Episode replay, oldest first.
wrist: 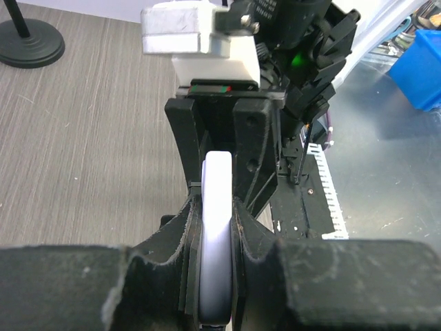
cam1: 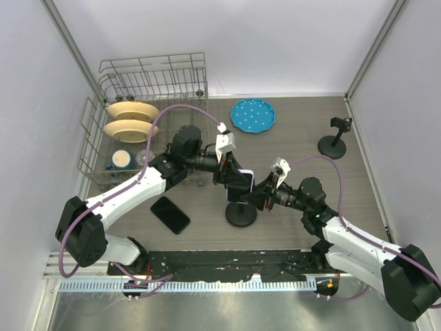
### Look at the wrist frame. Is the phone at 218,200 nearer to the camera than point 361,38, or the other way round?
The phone at 218,200, by the look of it.

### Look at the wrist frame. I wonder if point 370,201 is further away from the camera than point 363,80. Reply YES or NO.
NO

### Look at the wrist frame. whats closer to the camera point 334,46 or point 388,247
Point 388,247 sits closer.

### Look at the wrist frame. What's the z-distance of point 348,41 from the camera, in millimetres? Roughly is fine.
269 millimetres or so.

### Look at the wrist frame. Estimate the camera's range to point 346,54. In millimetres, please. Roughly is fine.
Around 280 millimetres.

